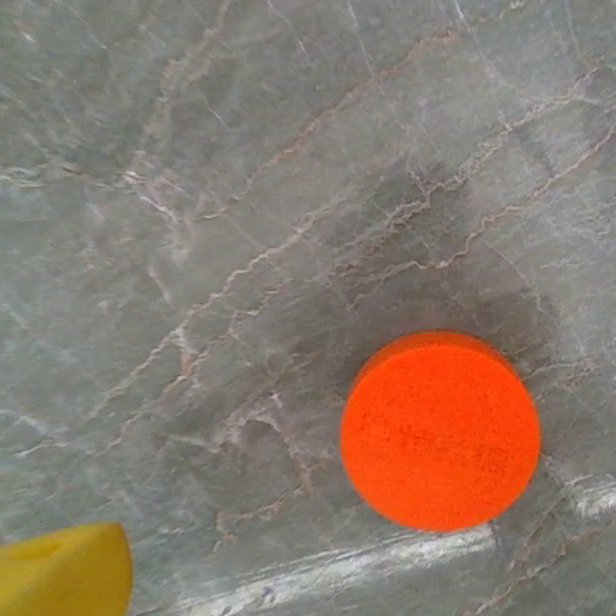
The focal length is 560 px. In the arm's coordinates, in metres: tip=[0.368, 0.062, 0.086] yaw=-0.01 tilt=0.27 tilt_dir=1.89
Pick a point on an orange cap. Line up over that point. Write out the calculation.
Orange cap: at (441, 438)
Spot straight below the gripper: (401, 441)
Offset right in the image ≈ 0.010 m
Offset up in the image ≈ 0.001 m
Image right, in the arm's axes = (cos(yaw), sin(yaw)) = (cos(-0.01), sin(-0.01)) = (1.000, -0.010)
Image up, in the arm's axes = (-sin(yaw), cos(yaw)) = (0.010, 1.000)
Move = offset right · image right + offset up · image up = 0.010 · (1.000, -0.010) + 0.001 · (0.010, 1.000) = (0.010, 0.001) m
Target = tip + move = (0.368, 0.062) + (0.010, 0.001) = (0.378, 0.063) m
Distance to move = √(0.010² + 0.001²) = 0.010 m
Lined up already (within 0.02 m)? 0.010 < 0.02, so yes
